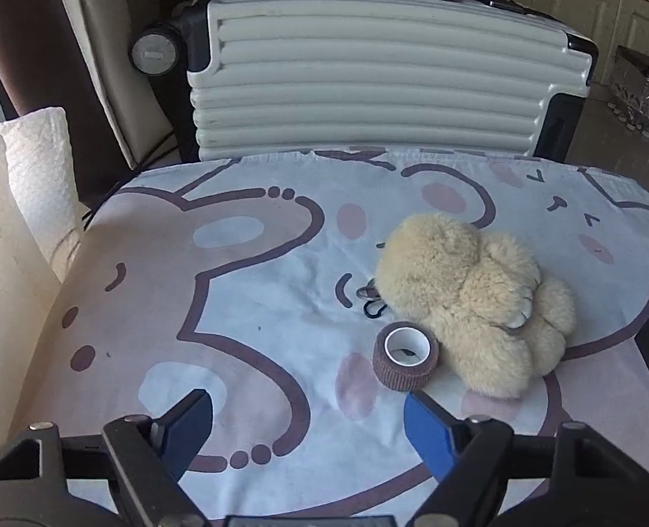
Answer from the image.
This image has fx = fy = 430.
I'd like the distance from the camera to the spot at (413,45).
40.2 cm
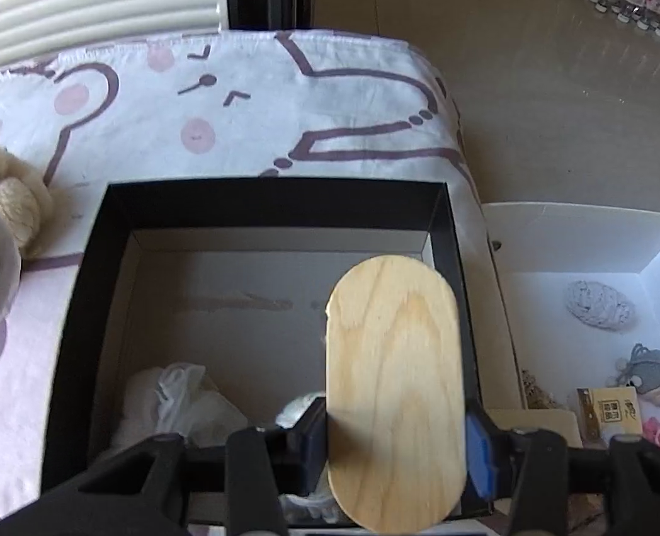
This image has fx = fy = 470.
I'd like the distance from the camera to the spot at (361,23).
79.7 cm
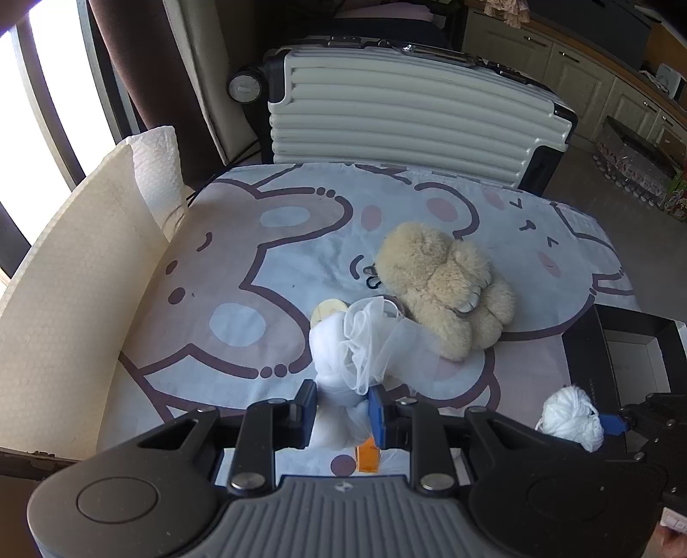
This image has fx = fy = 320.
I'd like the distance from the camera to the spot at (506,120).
36.3 cm
